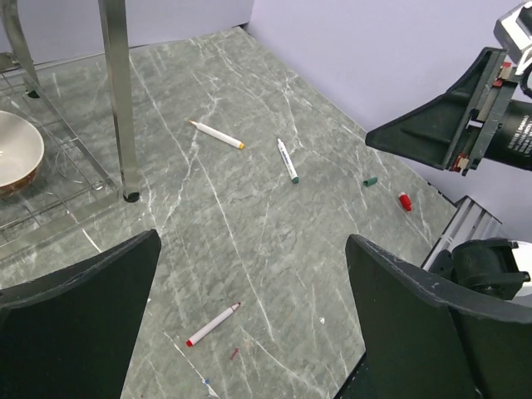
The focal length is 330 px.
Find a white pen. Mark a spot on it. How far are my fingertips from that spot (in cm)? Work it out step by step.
Where the fingertips would meet: pixel (251, 240), depth ≈ 14.9 cm
White pen: pixel (229, 311), depth ≈ 43.5 cm
Forward = object depth − fingertip depth = 43.5 − 14.9 = 28.6 cm
Right of the fingertips ≈ -4.1 cm
Down from the fingertips ≈ 12.9 cm
Straight-line distance = √(forward² + right² + down²) = √(28.6² + (-4.1)² + 12.9²) = 31.6 cm
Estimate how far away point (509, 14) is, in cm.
29.0
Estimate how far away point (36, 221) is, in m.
0.429
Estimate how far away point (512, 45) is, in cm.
29.1
